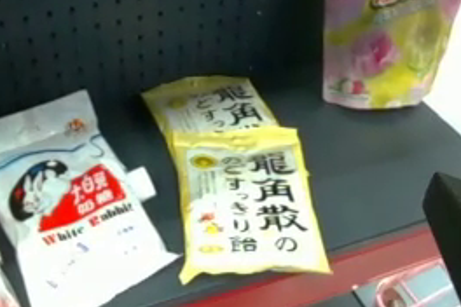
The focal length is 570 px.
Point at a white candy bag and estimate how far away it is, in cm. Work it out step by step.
Location: (63, 199)
Edge pixels: (5, 232), (122, 168)
Apparent span = sqrt((122 - 5)^2 + (232 - 168)^2) = 133 px
Real span: about 12.2 cm
Distance from the camera = focal length * real span / apparent span = 570 * 12.2 / 133 = 52.3 cm
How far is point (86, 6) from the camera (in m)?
0.589
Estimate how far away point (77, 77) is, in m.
0.644
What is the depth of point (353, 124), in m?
0.667
